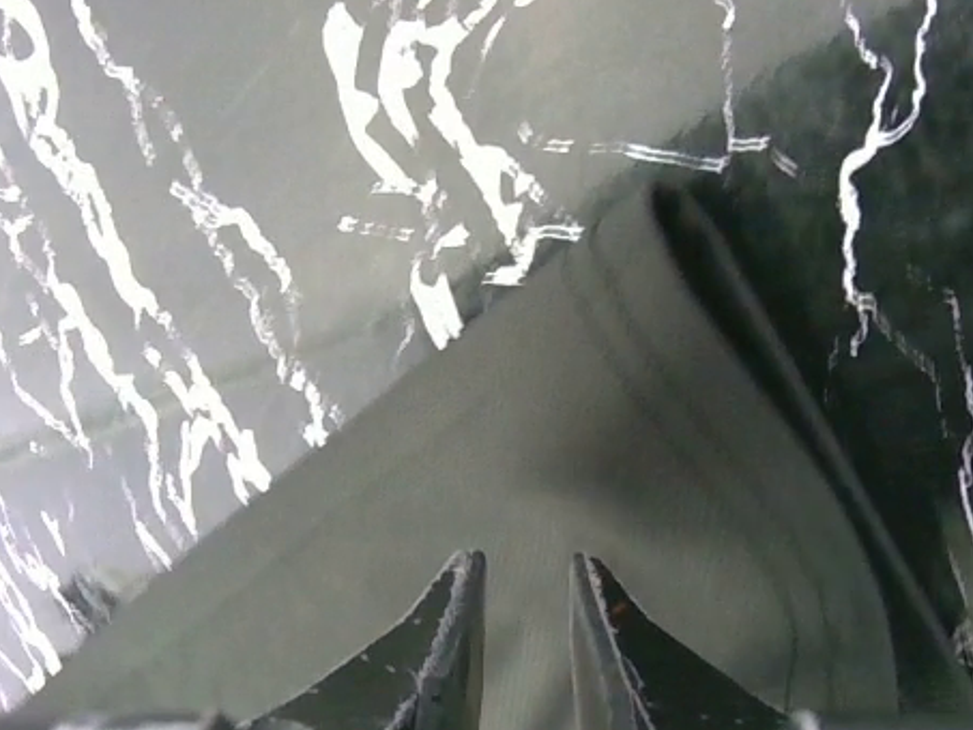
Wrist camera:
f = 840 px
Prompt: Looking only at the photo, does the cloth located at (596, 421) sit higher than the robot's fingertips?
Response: Yes.

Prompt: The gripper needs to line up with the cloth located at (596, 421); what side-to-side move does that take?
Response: Estimate: 1.4 centimetres right.

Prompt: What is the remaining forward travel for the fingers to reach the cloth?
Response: 2.9 centimetres.

